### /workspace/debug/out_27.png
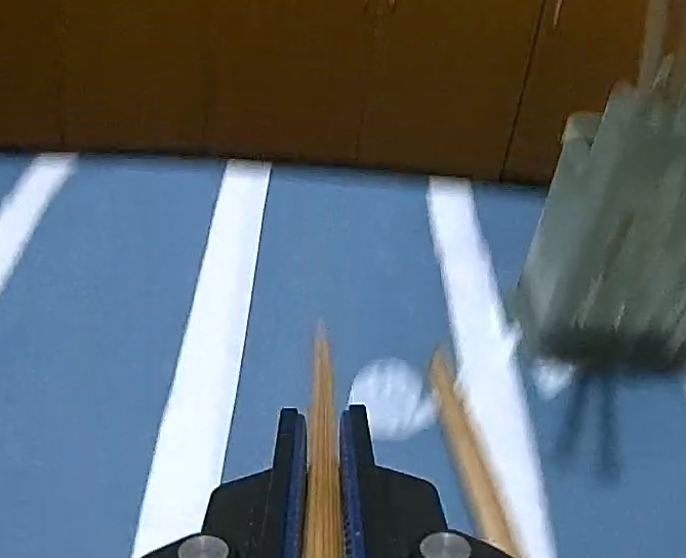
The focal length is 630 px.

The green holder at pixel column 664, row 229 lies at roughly 256 millimeters from the camera.
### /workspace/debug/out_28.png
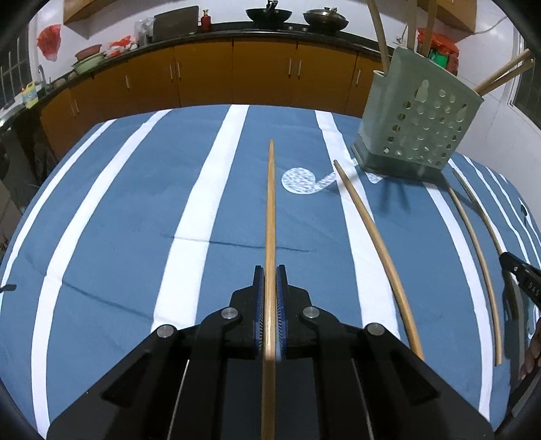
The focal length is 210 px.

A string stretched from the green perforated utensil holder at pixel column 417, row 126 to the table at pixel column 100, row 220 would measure 318 millimeters.
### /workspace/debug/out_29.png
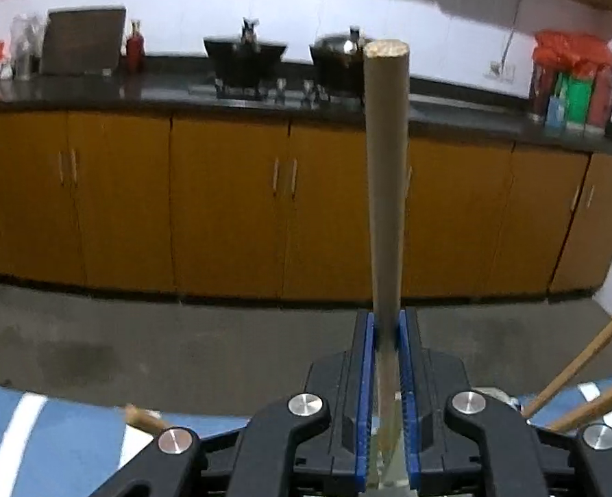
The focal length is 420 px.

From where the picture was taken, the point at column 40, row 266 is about 1423 millimeters away.
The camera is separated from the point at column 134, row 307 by 1508 millimeters.
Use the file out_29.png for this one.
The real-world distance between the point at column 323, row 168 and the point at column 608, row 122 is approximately 1474 millimeters.
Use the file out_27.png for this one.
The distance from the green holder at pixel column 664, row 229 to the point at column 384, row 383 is 145 millimeters.
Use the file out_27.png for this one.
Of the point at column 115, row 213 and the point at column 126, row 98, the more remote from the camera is the point at column 126, row 98.
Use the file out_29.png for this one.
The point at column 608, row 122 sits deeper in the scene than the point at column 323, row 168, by 280 millimeters.
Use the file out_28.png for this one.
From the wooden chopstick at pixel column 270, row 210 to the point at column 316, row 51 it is 1263 millimeters.
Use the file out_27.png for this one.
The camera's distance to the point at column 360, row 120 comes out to 1482 millimeters.
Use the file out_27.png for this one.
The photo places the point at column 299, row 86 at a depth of 1421 millimeters.
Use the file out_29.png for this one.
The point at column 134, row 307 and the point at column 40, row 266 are 429 millimeters apart.
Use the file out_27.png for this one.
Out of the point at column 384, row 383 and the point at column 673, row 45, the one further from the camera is the point at column 673, row 45.
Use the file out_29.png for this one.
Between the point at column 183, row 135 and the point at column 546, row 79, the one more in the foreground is the point at column 183, row 135.
